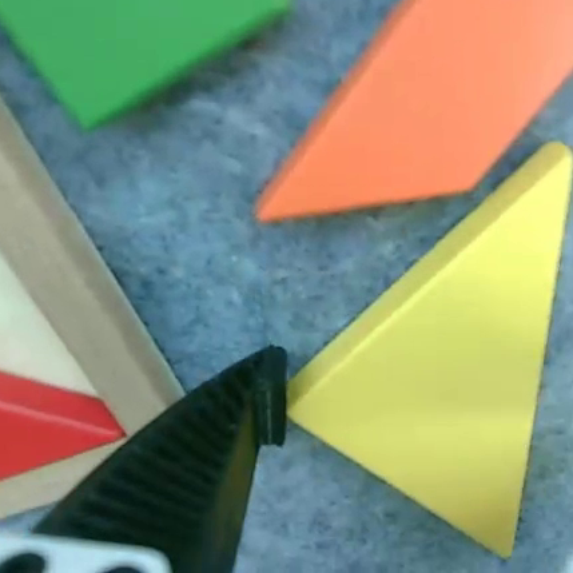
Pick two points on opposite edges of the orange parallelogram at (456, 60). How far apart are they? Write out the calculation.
Real size ≈ 2.5 cm
Edges: (395, 9), (529, 122)
Size in pixels = √((529 − 395)² + (122 − 9)²) = 175 px
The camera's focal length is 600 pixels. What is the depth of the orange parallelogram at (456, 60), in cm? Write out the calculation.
Depth = focal length × real size ÷ size in pixels = 600 × 2.5 ÷ 175 = 8.6 cm
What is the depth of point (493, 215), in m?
0.10
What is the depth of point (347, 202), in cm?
9.2
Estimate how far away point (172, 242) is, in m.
0.10
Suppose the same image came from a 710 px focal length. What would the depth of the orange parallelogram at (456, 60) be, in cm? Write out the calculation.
Depth = focal length × real size ÷ size in pixels = 710 × 2.5 ÷ 175 = 10.1 cm
